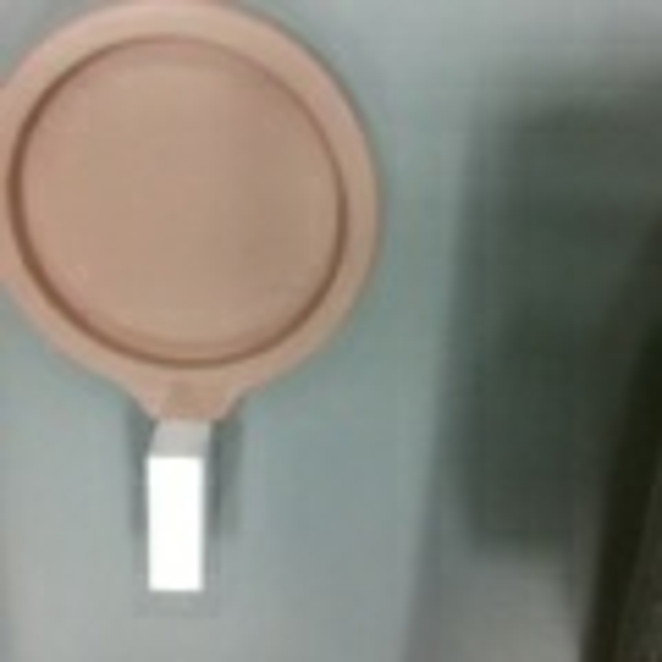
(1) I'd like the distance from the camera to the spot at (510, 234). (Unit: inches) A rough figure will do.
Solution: 12 in
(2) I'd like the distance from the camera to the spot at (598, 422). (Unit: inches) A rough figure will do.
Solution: 13 in
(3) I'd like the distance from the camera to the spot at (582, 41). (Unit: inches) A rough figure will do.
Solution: 11 in
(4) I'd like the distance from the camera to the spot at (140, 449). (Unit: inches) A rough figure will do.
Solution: 13 in
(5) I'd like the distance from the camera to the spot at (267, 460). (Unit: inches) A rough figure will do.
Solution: 13 in
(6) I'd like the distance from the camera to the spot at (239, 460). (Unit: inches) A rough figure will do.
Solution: 13 in
